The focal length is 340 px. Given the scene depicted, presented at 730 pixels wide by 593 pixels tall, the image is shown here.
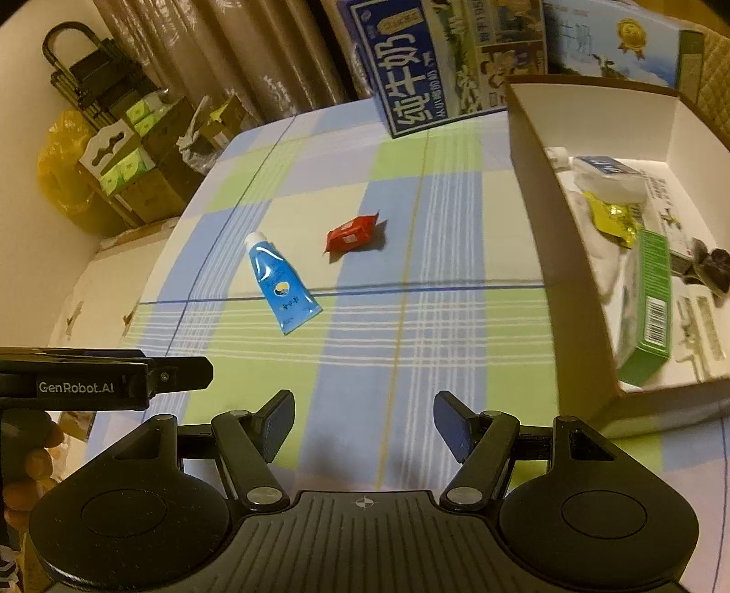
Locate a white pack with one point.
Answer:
(609,175)

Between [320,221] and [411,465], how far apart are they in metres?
0.297

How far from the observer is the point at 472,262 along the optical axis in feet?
1.023

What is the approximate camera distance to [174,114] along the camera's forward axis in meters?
0.990

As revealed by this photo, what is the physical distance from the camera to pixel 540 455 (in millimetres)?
81

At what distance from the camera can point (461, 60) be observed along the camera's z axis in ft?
1.168

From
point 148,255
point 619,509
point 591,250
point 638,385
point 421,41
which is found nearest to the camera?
point 619,509

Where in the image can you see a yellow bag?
(68, 182)

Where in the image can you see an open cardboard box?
(534, 192)

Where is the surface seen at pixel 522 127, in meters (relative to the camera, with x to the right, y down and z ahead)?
(0.142, -0.168, 0.248)

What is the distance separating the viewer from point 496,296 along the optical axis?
28.7cm

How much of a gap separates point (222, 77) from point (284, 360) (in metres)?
1.586

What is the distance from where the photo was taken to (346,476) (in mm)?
246

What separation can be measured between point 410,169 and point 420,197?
60 millimetres

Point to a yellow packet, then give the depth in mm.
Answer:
(613, 219), 248 mm

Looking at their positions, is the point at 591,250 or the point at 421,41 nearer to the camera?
the point at 591,250

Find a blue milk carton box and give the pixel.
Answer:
[437,59]

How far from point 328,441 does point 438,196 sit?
285 millimetres

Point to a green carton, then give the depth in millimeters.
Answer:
(650, 314), 175 millimeters

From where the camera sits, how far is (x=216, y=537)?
4.4 cm

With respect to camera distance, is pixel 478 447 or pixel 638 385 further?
pixel 638 385

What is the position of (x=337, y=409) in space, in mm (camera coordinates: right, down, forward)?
(-21, 77, 279)

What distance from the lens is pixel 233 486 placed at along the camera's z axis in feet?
0.198
